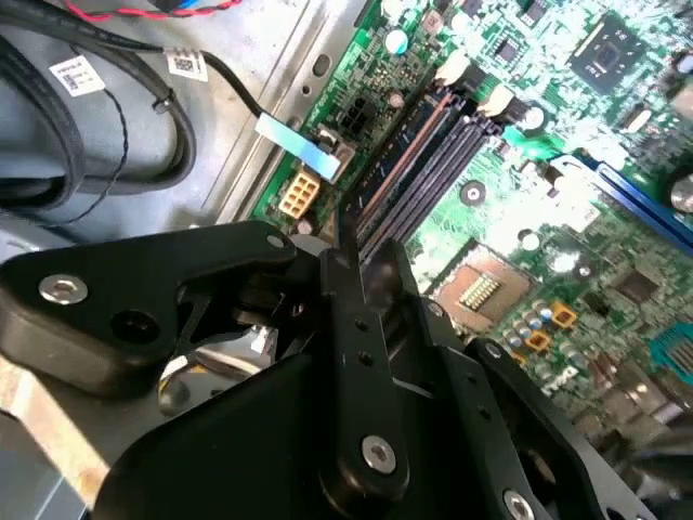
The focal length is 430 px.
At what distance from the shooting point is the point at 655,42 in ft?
0.541

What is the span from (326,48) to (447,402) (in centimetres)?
15.0

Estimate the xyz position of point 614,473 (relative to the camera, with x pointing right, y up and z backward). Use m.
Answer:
(0.055, -0.044, -0.086)

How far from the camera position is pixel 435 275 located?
216 mm

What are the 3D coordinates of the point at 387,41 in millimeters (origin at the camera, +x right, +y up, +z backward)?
(16, 81, -158)

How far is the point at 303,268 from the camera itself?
0.362 ft

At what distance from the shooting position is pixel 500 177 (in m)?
0.191

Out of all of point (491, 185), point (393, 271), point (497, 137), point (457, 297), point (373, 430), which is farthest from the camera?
point (457, 297)

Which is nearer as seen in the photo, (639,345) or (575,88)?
(575,88)

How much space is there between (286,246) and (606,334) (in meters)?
0.208

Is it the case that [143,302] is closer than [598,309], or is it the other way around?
[143,302]

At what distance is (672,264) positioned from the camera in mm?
214

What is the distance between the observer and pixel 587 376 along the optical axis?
0.252m

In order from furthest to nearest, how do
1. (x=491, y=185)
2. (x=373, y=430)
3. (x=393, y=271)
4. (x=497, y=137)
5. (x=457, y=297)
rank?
(x=457, y=297)
(x=491, y=185)
(x=497, y=137)
(x=393, y=271)
(x=373, y=430)

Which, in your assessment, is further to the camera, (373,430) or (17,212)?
(17,212)

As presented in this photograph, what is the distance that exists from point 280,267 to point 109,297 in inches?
1.66

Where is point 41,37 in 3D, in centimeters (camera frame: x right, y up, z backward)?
(-12.1, 8.9, -17.0)

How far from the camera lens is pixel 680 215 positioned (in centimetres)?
19.9

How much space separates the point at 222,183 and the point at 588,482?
182 millimetres

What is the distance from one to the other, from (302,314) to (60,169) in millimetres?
161

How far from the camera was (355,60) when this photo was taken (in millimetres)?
168

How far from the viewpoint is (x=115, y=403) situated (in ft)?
0.211

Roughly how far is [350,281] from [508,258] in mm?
128
